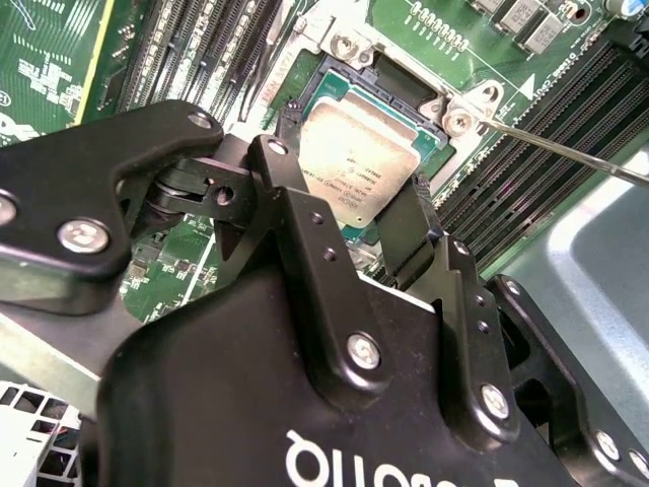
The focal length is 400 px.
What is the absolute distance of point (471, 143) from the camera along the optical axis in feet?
0.472

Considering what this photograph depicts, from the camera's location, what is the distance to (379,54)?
0.408ft

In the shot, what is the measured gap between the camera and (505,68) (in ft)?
0.424

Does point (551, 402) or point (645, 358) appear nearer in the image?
point (551, 402)

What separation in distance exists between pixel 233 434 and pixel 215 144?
3.00 inches

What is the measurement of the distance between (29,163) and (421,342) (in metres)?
0.083

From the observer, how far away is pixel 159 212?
0.361 feet

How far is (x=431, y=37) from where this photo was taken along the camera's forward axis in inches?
4.84

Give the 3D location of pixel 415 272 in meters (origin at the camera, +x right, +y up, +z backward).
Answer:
(0.030, -0.010, -0.130)

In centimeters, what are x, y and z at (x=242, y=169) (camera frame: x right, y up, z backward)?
(-2.2, 2.0, -11.2)

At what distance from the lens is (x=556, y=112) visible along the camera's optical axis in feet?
0.449

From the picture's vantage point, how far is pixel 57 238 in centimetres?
6.1

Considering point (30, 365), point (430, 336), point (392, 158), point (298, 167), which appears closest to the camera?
point (30, 365)

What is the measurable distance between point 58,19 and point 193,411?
12.7 centimetres

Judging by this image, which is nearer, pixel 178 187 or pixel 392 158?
pixel 178 187

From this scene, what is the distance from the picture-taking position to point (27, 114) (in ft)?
0.445

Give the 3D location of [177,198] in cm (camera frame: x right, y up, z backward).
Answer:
(-3.9, 1.2, -10.7)

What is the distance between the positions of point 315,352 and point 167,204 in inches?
2.50

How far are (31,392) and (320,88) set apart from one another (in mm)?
230

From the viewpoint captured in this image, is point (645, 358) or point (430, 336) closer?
point (430, 336)

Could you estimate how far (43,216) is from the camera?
0.204ft

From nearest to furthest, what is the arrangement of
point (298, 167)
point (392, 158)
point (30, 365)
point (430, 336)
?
point (30, 365) → point (430, 336) → point (298, 167) → point (392, 158)

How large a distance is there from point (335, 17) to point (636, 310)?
0.134 meters
